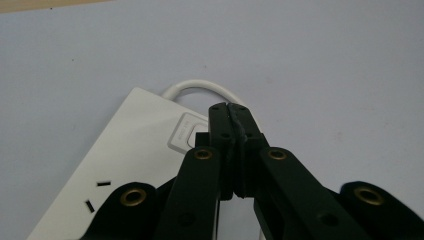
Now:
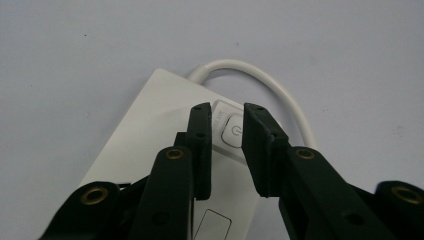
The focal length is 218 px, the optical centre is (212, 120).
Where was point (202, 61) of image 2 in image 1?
[174, 81]
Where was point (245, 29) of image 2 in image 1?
[212, 54]
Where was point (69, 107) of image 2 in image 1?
[56, 121]
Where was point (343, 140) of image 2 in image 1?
[293, 145]
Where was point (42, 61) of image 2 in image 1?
[32, 82]
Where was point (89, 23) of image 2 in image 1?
[76, 49]
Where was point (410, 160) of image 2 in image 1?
[347, 160]
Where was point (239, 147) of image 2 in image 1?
hidden
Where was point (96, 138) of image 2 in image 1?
[80, 148]
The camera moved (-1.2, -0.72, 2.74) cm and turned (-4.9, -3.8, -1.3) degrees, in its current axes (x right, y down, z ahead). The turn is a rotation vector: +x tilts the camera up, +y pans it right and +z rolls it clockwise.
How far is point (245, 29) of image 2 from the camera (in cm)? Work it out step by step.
Same point in image 1: (212, 54)
Lens distortion: small
Without the rotation = (212, 54) rotated by (4.9, 3.8, 1.3) degrees = (228, 33)
Disparity in x = 228 − 245 = -17 px
Pixels from centre = 228 − 212 = 16 px
Depth = (focal length × move right − pixels from centre × move ahead) / disparity = (218 × (-1.2) − 16 × 2.74) / (-17) = (-261.6 − 43.84) / (-17) = -305.44 / (-17) = 18.0 cm
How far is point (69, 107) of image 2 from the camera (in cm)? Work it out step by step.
Same point in image 1: (56, 121)
Lens distortion: small
Without the rotation = (56, 121) rotated by (4.9, 3.8, 1.3) degrees = (77, 99)
Disparity in x = 77 − 69 = 8 px, too small to triangulate
Depth by eye ≈ 14.3 cm
